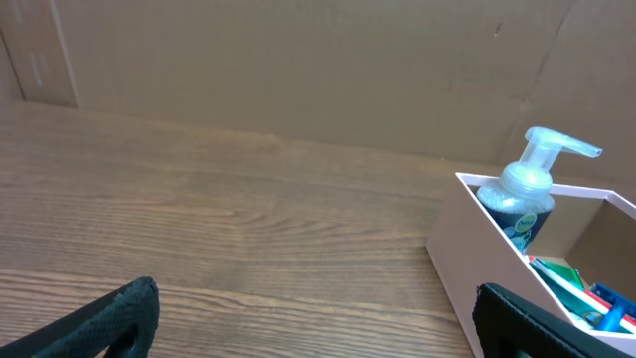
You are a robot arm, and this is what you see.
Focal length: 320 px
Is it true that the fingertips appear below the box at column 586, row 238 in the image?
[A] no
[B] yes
B
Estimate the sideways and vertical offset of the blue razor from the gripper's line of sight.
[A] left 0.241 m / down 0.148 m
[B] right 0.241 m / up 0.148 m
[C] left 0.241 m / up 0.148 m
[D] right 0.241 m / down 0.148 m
D
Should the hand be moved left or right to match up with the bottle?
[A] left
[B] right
B
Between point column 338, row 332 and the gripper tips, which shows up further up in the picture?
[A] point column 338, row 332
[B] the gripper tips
B
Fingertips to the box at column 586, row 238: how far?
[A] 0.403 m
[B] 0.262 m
A
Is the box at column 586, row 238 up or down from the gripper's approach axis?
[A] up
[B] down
B
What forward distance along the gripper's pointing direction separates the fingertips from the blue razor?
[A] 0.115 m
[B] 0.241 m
A
